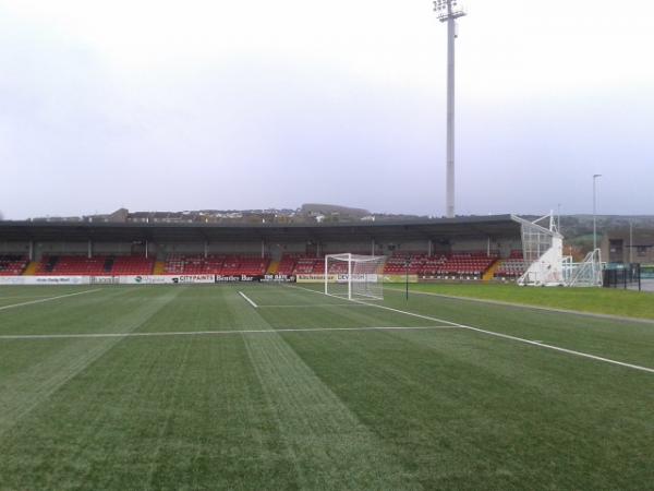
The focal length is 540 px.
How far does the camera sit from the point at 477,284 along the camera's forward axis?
4969cm

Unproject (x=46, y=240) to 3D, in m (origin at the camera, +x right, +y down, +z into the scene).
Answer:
(-32.71, -0.57, 62.84)

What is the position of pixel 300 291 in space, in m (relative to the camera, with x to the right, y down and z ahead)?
(-1.73, 3.01, 35.03)

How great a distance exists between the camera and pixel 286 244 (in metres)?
68.1

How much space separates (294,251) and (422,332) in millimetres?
55573

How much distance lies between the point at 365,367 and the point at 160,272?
5682cm

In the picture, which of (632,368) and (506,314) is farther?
(506,314)

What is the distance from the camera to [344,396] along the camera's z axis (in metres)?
6.27

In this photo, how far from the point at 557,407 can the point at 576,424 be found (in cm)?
67

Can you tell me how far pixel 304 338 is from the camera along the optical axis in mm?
11594

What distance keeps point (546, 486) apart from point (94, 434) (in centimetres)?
375

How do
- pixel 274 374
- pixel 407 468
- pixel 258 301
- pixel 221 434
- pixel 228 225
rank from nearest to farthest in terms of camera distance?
1. pixel 407 468
2. pixel 221 434
3. pixel 274 374
4. pixel 258 301
5. pixel 228 225

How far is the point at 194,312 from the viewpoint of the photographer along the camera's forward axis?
1847cm

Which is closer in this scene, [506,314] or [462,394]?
[462,394]

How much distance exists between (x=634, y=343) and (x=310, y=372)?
25.0 feet

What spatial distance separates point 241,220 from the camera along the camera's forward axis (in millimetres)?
76938

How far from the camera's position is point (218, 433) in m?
4.84

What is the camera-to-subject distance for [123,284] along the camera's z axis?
52969 millimetres

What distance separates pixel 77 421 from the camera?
5.23 m

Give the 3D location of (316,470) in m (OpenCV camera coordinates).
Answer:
(-0.08, 1.66, 3.97)

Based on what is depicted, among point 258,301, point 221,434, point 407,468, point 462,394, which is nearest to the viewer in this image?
point 407,468

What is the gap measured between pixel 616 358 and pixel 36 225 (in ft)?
196

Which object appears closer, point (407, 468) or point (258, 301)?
point (407, 468)
